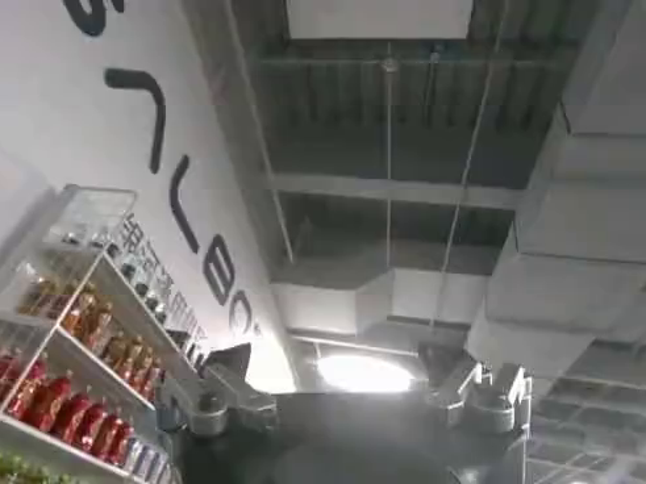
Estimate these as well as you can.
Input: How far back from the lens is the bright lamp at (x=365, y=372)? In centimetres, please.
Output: 784.3 centimetres
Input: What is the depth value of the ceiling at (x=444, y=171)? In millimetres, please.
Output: 4327 millimetres
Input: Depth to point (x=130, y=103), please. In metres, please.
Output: 2.419 metres
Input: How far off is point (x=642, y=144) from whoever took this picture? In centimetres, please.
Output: 280.9 centimetres
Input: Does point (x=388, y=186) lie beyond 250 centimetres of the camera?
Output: yes
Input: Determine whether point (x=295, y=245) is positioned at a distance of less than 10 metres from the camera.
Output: yes
